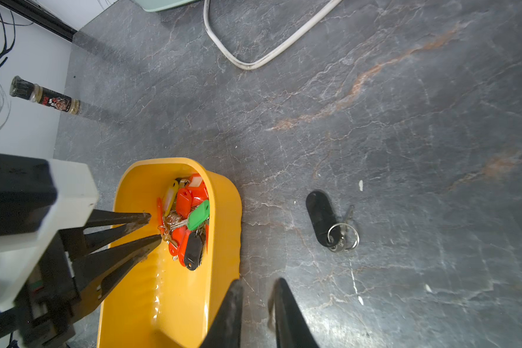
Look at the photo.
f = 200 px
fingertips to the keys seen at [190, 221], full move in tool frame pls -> left 8.5 cm, down 7.3 cm, forward 12.8 cm
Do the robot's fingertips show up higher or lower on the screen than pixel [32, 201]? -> lower
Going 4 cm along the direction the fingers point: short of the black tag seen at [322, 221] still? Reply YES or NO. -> YES
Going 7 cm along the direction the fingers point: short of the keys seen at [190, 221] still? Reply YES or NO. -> YES
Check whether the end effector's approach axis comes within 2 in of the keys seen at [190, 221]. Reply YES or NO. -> NO
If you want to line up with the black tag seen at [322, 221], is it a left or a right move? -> right
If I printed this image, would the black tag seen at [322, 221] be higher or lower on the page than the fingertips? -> higher
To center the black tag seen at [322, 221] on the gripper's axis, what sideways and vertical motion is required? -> right 5.8 cm, down 3.3 cm
